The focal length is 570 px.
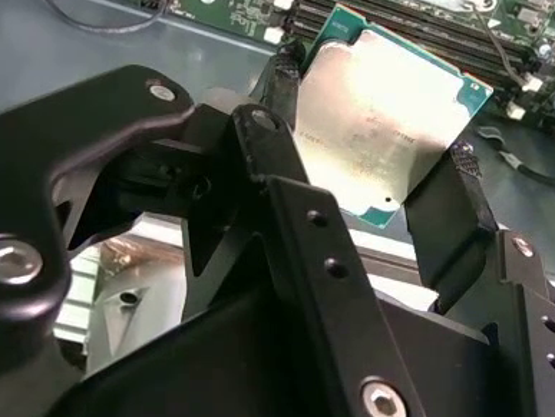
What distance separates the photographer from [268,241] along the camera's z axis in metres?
0.09

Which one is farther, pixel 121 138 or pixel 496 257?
pixel 496 257

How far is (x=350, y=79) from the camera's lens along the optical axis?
0.14 metres

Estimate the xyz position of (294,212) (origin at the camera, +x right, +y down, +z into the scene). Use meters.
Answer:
(0.003, 0.001, 0.087)

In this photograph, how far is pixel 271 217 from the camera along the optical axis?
87 millimetres

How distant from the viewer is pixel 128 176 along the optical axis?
10.6 cm

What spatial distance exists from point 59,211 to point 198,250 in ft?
0.09

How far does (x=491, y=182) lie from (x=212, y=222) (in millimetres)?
219

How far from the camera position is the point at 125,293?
1.519 feet

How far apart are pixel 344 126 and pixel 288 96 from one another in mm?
19

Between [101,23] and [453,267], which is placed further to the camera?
[101,23]

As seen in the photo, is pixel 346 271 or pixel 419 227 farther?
pixel 419 227

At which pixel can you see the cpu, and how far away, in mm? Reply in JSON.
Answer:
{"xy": [380, 125], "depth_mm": 146}

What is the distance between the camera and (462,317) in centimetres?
11.2

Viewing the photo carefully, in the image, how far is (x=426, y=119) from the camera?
14.4 cm

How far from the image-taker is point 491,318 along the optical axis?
10.0cm

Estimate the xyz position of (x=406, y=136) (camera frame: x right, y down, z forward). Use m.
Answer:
(0.034, -0.019, 0.148)
